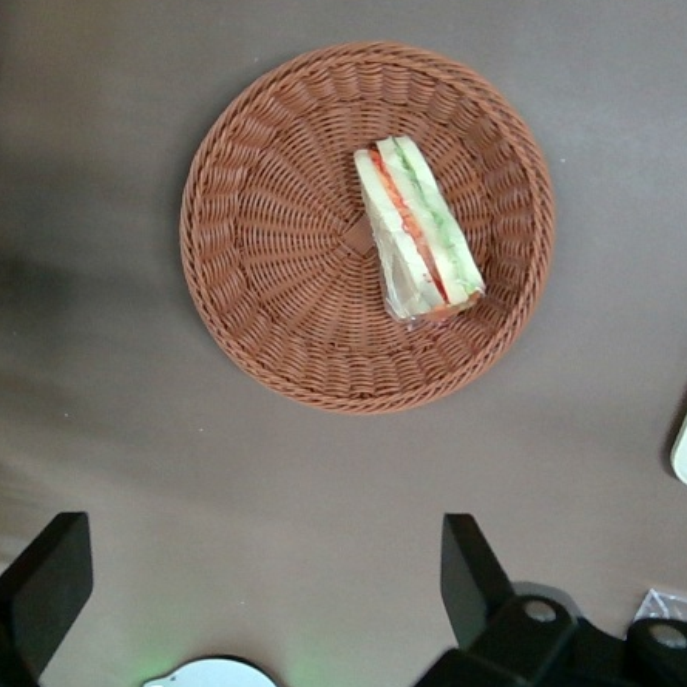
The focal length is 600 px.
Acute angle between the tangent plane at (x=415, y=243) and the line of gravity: 47 deg
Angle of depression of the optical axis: 71 deg
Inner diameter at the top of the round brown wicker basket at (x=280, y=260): 27 cm
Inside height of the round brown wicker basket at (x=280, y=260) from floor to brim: 4 cm
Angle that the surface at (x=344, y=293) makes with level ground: 2 deg
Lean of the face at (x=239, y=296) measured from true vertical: 35 deg
